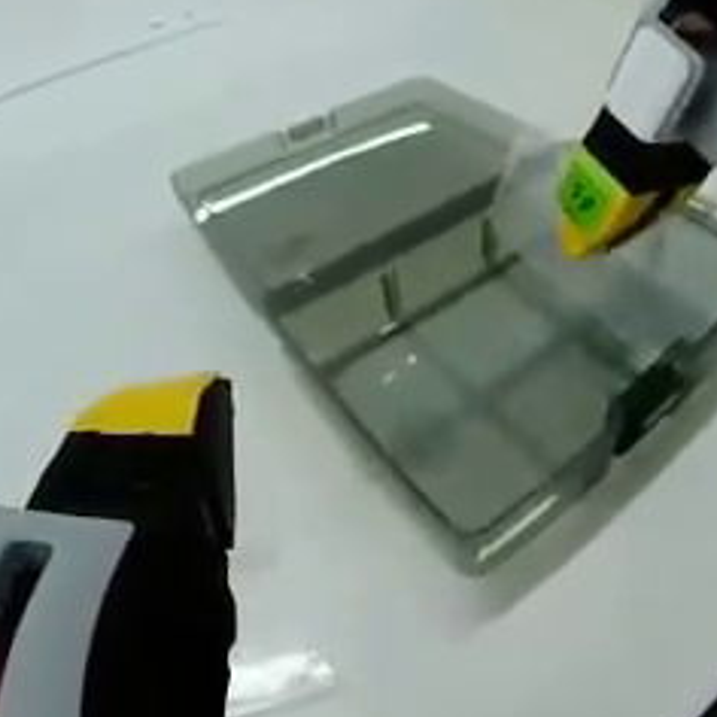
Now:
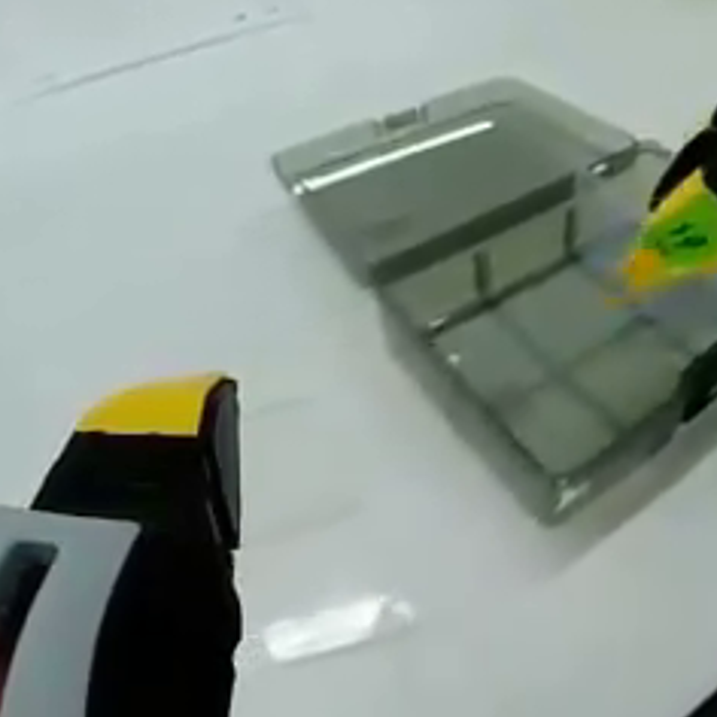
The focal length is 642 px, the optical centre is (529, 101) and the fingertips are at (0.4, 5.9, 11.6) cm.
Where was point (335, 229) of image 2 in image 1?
[234, 253]
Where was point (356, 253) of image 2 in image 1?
[256, 279]
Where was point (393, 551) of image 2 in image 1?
[315, 604]
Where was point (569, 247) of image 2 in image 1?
[489, 260]
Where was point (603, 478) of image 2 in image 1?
[529, 522]
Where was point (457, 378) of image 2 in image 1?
[357, 420]
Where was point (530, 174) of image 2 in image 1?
[445, 182]
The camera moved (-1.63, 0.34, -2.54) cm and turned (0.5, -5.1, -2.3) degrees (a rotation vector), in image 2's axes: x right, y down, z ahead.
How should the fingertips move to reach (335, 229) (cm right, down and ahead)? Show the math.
Same point in image 1: (234, 253)
Lens distortion: too large to triangulate
Depth by eye: about 28.0 cm
Right of the camera: about -8.9 cm
Down from the camera: about 5.9 cm
Offset = (right, down, depth) - fingertips = (-8.9, 5.9, 28.0) - (0.4, 5.9, 11.6) = (-9.3, 0.0, 16.4) cm
Between the fingers? no
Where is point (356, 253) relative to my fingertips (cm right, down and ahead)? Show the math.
Same point in image 1: (256, 279)
Lens distortion: too large to triangulate
Depth by eye: about 26.5 cm
Right of the camera: about -7.5 cm
Down from the camera: about 6.6 cm
Offset = (right, down, depth) - fingertips = (-7.5, 6.6, 26.5) - (0.4, 5.9, 11.6) = (-7.9, 0.7, 14.9) cm
Between the fingers? no
